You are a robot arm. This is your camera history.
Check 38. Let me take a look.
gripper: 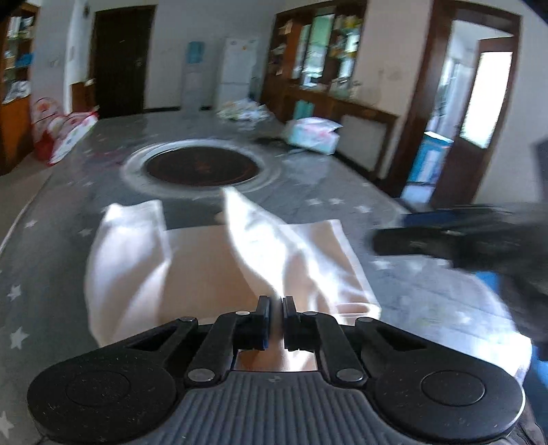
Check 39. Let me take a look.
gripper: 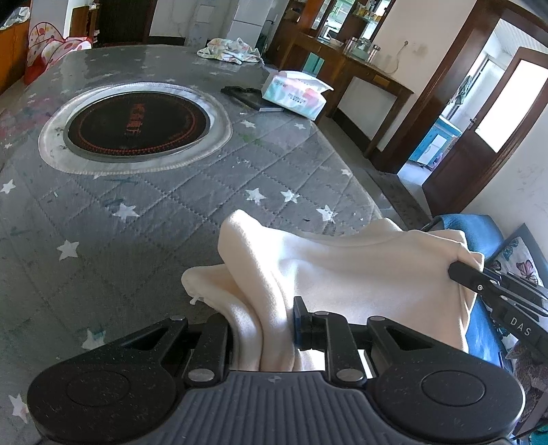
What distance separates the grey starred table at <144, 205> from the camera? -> Somewhere near 22.4 centimeters.
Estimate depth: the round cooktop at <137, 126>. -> 30.1 centimeters.
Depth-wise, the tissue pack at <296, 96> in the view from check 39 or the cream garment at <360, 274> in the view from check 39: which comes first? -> Pretty sure it's the cream garment.
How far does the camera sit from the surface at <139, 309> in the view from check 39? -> I'd estimate 16.6 centimeters.
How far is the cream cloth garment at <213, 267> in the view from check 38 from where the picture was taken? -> Roughly 24.4 centimeters from the viewpoint.
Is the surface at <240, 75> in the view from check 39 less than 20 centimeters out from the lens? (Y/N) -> N
